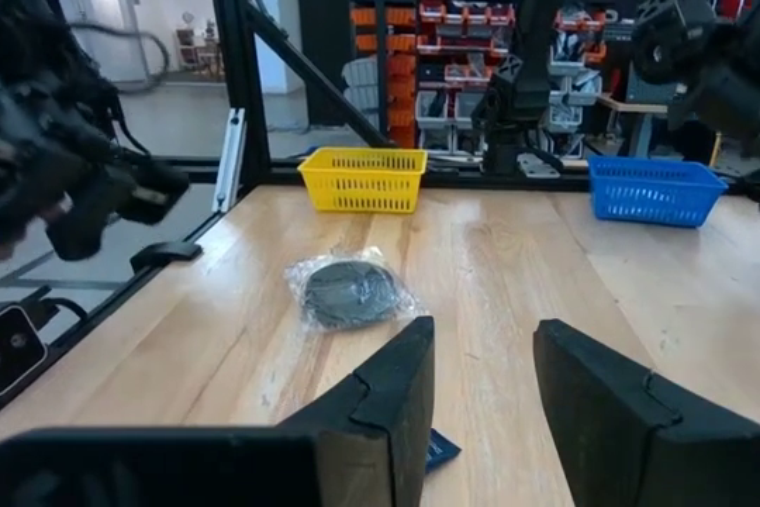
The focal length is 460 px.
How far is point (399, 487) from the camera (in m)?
0.064
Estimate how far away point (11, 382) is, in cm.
27.8
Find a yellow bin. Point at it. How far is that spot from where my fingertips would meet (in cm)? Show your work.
Where the fingertips would meet: pixel (481, 337), depth ≈ 10.9 cm
Yellow bin: pixel (359, 178), depth ≈ 55.5 cm
Ahead = object depth − fingertip depth = 55.5 − 10.9 = 44.6 cm
Right of the fingertips ≈ -10.5 cm
Down from the fingertips ≈ -11.6 cm
Distance = √(ahead² + right² + down²) = √(44.6² + (-10.5)² + (-11.6)²) = 47.3 cm
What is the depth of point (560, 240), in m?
0.522
